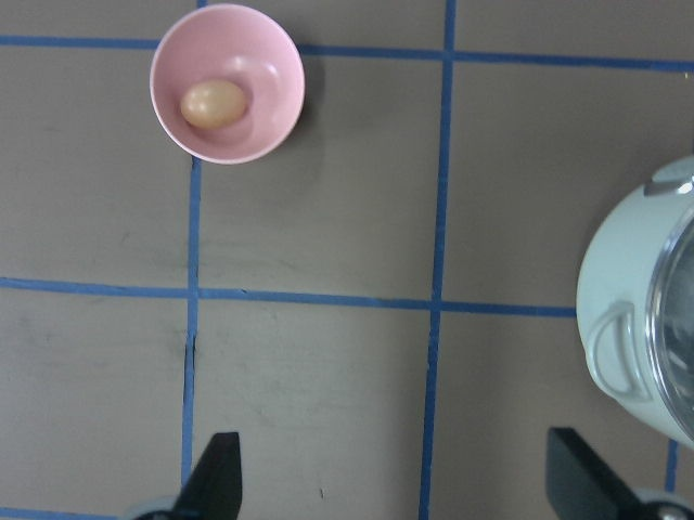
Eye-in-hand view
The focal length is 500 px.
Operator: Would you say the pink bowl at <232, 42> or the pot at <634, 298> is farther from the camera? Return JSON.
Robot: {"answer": "pink bowl"}
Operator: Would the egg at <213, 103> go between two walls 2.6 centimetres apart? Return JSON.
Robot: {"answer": false}
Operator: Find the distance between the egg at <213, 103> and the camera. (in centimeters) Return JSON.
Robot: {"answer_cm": 46.1}
